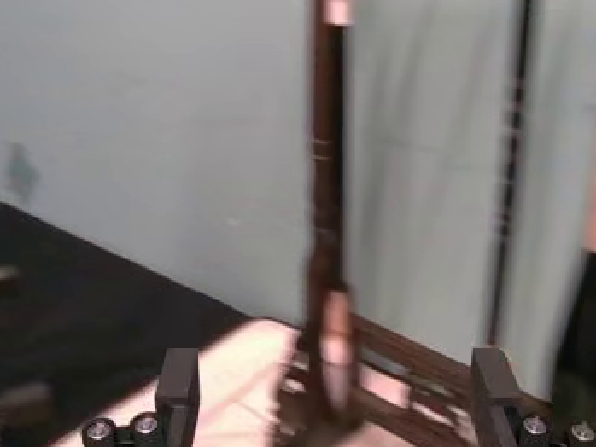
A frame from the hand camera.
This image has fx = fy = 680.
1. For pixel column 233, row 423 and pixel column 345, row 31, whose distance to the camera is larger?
Pixel column 233, row 423
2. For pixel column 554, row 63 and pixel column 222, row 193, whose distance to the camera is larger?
Pixel column 222, row 193
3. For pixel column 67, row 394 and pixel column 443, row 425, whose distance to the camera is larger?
Pixel column 67, row 394
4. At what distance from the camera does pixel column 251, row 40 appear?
49.5 centimeters
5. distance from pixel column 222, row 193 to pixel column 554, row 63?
29.9 centimeters
